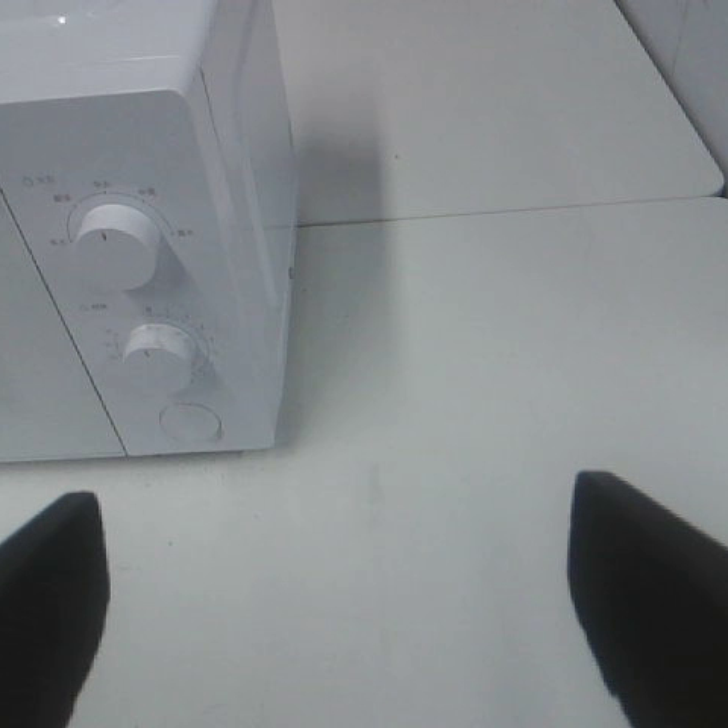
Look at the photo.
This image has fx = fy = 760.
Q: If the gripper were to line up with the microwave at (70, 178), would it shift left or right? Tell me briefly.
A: Going by the photo, left.
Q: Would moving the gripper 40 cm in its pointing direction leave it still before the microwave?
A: no
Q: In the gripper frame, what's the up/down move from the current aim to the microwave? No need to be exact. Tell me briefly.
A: Around 2 cm up, I think.
